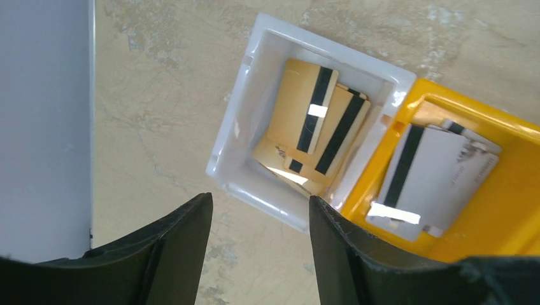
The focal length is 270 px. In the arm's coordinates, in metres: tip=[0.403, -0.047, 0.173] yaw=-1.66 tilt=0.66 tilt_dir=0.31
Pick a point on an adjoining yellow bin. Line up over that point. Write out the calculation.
Adjoining yellow bin: pixel (516, 190)
Spot straight below the gripper: (305, 146)
Offset right in the picture ≈ 0.172 m
Offset up in the picture ≈ -0.016 m
Picture right, in the arm's axes = (cos(yaw), sin(yaw)) = (cos(-1.66), sin(-1.66)) = (-0.089, -0.996)
Picture up, in the arm's axes = (-sin(yaw), cos(yaw)) = (0.996, -0.089)
Move = offset right × picture right + offset up × picture up = 0.172 × (-0.089, -0.996) + (-0.016) × (0.996, -0.089) = (-0.031, -0.170) m
Goal = tip + move = (0.403, -0.047) + (-0.031, -0.170) = (0.372, -0.217) m
Length of the move = √((-0.031)² + (-0.170)²) = 0.173 m
Lined up already (within 0.02 m)? 0.173 ≥ 0.02, so no
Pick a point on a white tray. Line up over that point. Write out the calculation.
White tray: pixel (235, 127)
Spot straight below the gripper: (305, 146)
Offset right in the picture ≈ -0.051 m
Offset up in the picture ≈ 0.025 m
Picture right, in the arm's axes = (cos(yaw), sin(yaw)) = (cos(-1.66), sin(-1.66)) = (-0.089, -0.996)
Picture up, in the arm's axes = (-sin(yaw), cos(yaw)) = (0.996, -0.089)
Move = offset right × picture right + offset up × picture up = -0.051 × (-0.089, -0.996) + 0.025 × (0.996, -0.089) = (0.029, 0.049) m
Goal = tip + move = (0.403, -0.047) + (0.029, 0.049) = (0.432, 0.002) m
Length of the move = √(0.029² + 0.049²) = 0.057 m
Lined up already (within 0.02 m)? 0.057 ≥ 0.02, so no
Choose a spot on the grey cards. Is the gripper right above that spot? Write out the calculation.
Grey cards: pixel (432, 178)
Spot straight below the gripper: (305, 146)
Offset right in the picture ≈ 0.123 m
Offset up in the picture ≈ -0.023 m
Picture right, in the arm's axes = (cos(yaw), sin(yaw)) = (cos(-1.66), sin(-1.66)) = (-0.089, -0.996)
Picture up, in the arm's axes = (-sin(yaw), cos(yaw)) = (0.996, -0.089)
Move = offset right × picture right + offset up × picture up = 0.123 × (-0.089, -0.996) + (-0.023) × (0.996, -0.089) = (-0.034, -0.120) m
Goal = tip + move = (0.403, -0.047) + (-0.034, -0.120) = (0.369, -0.167) m
Length of the move = √((-0.034)² + (-0.120)²) = 0.125 m
Lined up (within 0.02 m)? 0.125 ≥ 0.02, so no
